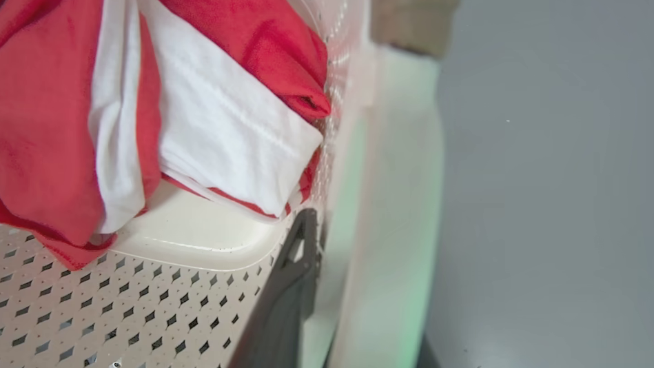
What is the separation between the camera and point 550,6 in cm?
36.2

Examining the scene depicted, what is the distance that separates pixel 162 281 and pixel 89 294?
0.044 meters

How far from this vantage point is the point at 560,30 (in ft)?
1.206

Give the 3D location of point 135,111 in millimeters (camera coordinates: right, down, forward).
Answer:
(-96, -37, 171)

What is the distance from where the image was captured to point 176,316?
21.9cm

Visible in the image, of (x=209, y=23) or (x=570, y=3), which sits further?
(x=570, y=3)

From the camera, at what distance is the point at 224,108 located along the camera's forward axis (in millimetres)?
181

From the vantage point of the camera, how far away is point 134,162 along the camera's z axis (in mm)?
184

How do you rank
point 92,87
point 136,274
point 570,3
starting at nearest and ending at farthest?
point 92,87 < point 136,274 < point 570,3

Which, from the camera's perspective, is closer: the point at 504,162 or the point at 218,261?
the point at 218,261

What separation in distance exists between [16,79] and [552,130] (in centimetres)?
47.6

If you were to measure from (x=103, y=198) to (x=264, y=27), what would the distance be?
5.17 inches

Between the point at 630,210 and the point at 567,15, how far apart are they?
0.702 ft

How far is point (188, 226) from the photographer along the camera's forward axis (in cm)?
24.5

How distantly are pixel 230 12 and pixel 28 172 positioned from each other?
5.67 inches

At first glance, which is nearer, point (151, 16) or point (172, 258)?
point (151, 16)

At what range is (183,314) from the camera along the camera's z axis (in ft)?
0.723

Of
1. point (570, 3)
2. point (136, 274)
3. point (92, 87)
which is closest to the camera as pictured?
point (92, 87)

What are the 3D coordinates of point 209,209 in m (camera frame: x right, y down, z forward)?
(-0.084, 0.018, 0.241)

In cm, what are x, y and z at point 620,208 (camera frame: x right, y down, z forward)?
(26.2, 2.2, 29.8)

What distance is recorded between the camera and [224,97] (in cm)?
18.0

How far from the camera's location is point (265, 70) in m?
0.187

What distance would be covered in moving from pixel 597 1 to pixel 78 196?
0.497 meters
